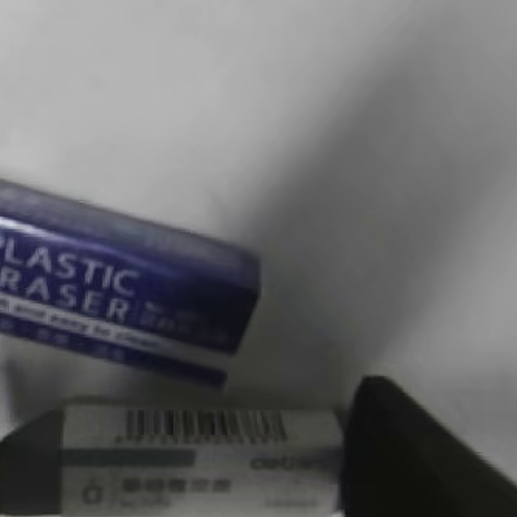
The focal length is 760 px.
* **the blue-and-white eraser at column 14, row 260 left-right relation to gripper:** left
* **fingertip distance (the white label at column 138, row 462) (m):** 0.010
